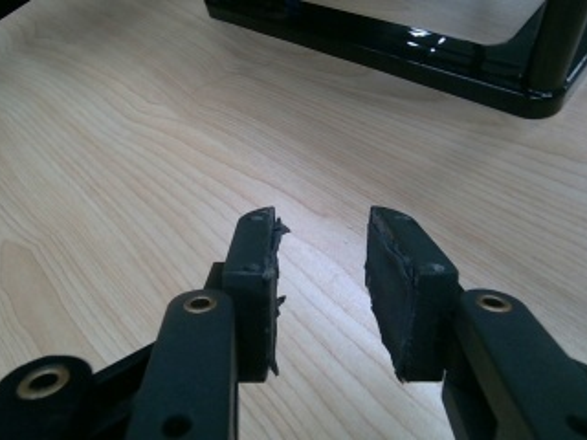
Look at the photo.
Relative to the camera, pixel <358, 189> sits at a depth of 19.5cm.
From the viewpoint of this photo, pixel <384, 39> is 23.5cm away.
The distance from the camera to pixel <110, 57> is 32.7cm.
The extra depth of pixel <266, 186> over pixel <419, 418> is 7.4cm.
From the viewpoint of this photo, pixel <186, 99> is 26.9cm away.
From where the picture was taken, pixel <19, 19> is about 42.2cm away.
